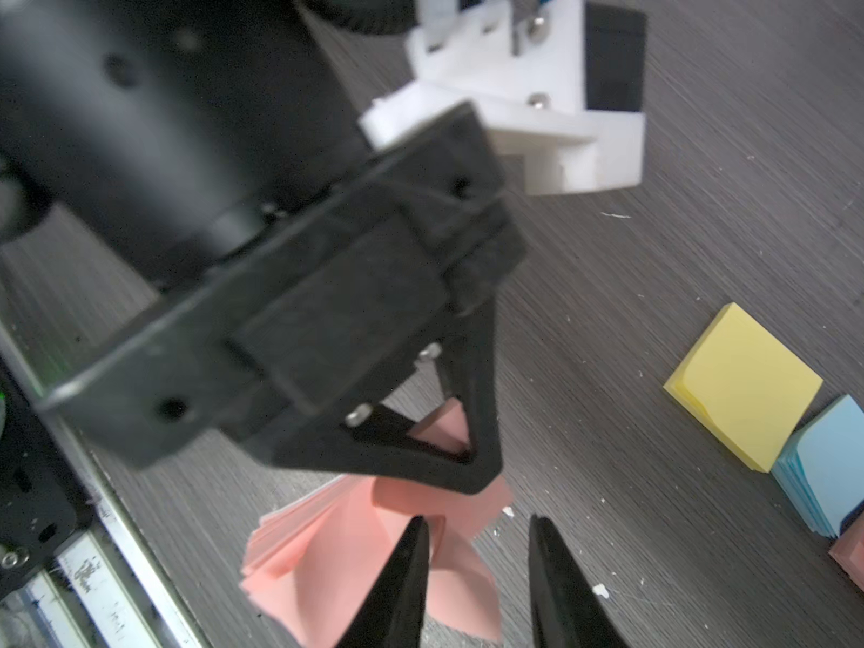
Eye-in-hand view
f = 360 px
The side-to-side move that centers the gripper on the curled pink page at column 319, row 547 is 1.9in left.
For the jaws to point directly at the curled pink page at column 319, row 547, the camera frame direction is down.
